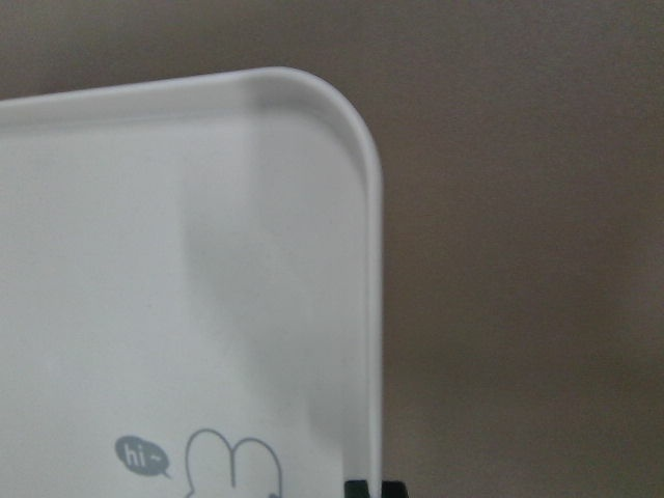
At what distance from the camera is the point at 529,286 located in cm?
21.3

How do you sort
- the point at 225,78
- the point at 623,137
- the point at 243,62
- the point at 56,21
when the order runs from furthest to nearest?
the point at 56,21 > the point at 243,62 > the point at 225,78 > the point at 623,137

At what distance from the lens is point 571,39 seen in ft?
0.62

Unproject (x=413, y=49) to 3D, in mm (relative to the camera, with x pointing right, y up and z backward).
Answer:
(35, 86, -207)

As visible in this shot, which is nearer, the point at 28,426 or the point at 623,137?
the point at 623,137

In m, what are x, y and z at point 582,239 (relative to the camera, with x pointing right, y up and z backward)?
(0.105, 0.003, -0.202)

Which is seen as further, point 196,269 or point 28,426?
point 28,426

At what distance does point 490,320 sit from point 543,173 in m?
0.07

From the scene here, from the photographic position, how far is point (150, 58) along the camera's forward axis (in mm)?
249

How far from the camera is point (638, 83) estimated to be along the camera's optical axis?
0.603ft

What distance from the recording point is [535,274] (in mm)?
211

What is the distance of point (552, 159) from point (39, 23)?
0.28 m

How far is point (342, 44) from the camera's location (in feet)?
0.71

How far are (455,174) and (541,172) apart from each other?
35 millimetres

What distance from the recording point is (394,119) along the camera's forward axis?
0.709 feet

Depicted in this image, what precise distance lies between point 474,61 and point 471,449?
182 millimetres

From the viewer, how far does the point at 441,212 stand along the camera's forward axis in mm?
218

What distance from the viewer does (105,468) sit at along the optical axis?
9.00 inches

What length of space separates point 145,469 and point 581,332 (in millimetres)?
206

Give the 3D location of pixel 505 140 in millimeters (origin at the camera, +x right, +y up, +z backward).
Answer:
(73, 45, -203)

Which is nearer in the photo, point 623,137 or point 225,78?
point 623,137

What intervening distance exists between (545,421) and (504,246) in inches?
3.35

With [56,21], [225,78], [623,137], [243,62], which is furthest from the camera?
[56,21]
